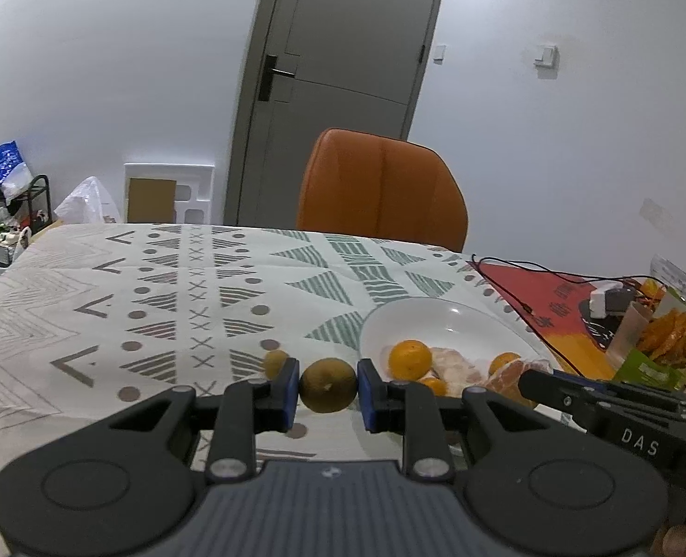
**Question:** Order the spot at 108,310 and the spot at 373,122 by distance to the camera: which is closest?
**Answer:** the spot at 108,310

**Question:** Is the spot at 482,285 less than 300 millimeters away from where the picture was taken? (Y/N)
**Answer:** N

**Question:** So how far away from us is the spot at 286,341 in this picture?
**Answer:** 319 millimeters

